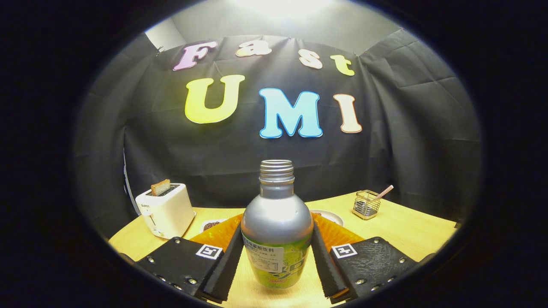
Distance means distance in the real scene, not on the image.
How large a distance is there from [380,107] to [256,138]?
925mm

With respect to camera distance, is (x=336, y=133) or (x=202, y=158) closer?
(x=202, y=158)

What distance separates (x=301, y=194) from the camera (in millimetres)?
657

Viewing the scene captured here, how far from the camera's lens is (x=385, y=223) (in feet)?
1.004

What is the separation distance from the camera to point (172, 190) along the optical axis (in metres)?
0.334

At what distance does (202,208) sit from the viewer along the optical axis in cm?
52.6

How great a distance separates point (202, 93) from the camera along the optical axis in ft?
1.764

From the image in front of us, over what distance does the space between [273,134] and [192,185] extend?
1.506 feet

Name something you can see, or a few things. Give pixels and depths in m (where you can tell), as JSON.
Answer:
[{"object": "white toaster", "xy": [165, 209], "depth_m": 0.249}, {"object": "wire holder", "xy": [367, 204]}, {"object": "small dish", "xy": [210, 224]}, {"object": "silver bottle", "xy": [276, 222], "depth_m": 0.091}, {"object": "wooden table", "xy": [406, 231]}, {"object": "white plate", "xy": [332, 216], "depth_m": 0.431}]

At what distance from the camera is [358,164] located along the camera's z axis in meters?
0.740

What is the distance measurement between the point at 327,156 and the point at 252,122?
41.1 centimetres

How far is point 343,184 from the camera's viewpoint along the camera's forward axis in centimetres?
71.7

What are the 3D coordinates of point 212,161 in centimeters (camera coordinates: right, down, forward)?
(-28.5, 1.0, 56.4)

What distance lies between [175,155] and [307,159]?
2.063 ft

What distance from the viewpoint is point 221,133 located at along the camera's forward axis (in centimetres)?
56.9

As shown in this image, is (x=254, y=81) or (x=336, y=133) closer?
(x=254, y=81)

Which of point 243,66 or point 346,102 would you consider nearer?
point 243,66

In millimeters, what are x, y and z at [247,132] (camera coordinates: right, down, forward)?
(-134, -136, 594)
